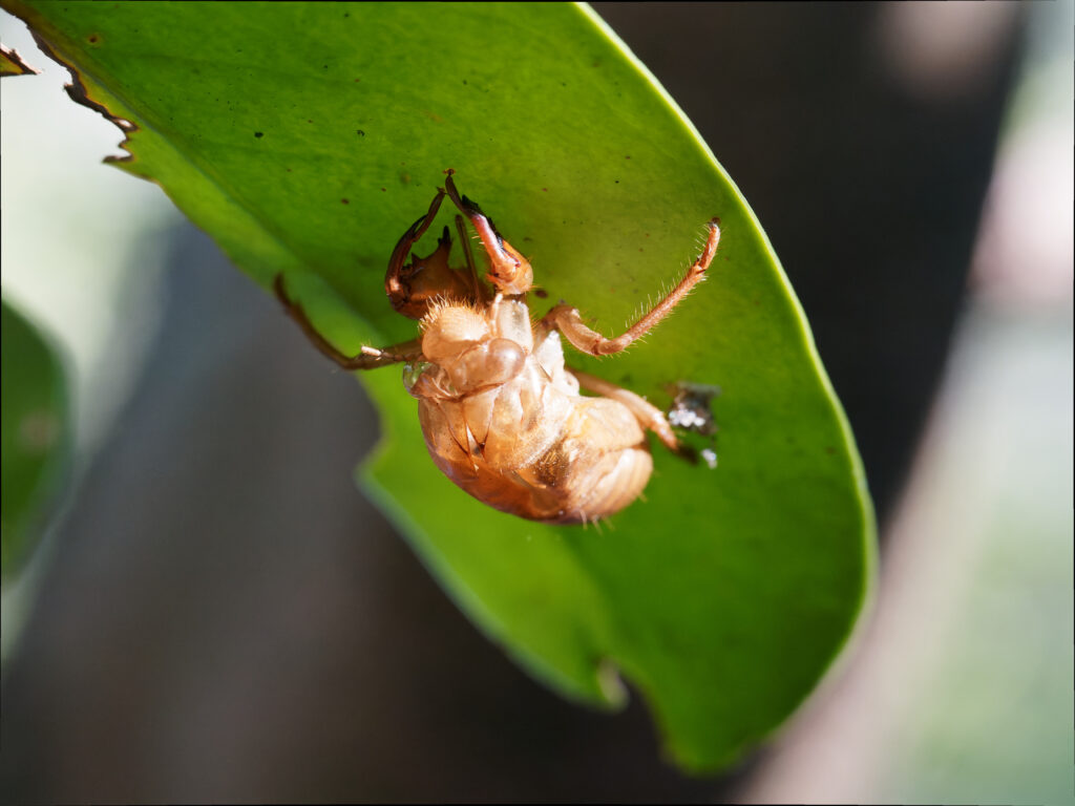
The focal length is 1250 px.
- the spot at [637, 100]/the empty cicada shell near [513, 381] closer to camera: the spot at [637, 100]
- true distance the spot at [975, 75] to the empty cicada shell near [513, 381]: 6 cm
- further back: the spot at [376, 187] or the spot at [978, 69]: the spot at [978, 69]
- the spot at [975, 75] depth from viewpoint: 12 cm
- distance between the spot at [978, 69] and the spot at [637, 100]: 6 cm
